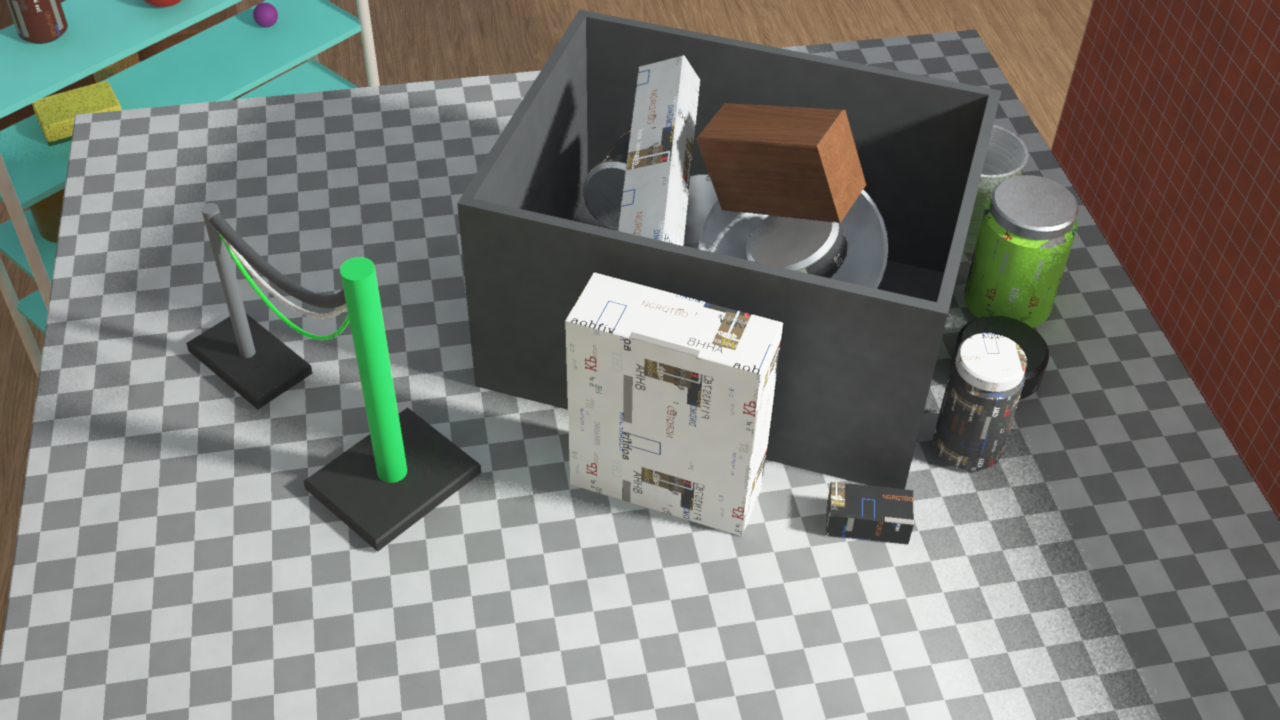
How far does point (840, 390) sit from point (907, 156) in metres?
0.291

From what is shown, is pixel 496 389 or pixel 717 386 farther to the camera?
pixel 496 389

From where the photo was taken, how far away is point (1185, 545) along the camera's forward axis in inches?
47.39

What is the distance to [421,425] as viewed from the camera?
1.261m

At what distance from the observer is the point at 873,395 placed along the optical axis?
3.814ft

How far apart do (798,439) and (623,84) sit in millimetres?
403

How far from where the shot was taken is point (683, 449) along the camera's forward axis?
1149 millimetres

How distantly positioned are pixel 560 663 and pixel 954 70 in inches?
35.95

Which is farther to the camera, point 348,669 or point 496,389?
point 496,389

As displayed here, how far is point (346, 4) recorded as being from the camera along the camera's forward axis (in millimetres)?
3271

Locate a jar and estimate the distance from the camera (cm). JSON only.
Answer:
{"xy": [1022, 249], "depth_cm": 129.7}

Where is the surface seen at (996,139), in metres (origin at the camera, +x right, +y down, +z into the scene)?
(0.357, -0.221, 1.427)

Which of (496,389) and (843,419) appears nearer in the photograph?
(843,419)

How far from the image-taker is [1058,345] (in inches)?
53.72

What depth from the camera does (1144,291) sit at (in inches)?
67.51

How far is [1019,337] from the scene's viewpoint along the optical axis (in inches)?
52.03

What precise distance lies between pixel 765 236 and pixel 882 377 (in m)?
0.185

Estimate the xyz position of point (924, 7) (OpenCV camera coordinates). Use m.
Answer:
(0.660, -0.818, 3.304)

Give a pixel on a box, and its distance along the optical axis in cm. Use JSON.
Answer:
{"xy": [870, 513], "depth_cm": 118.4}
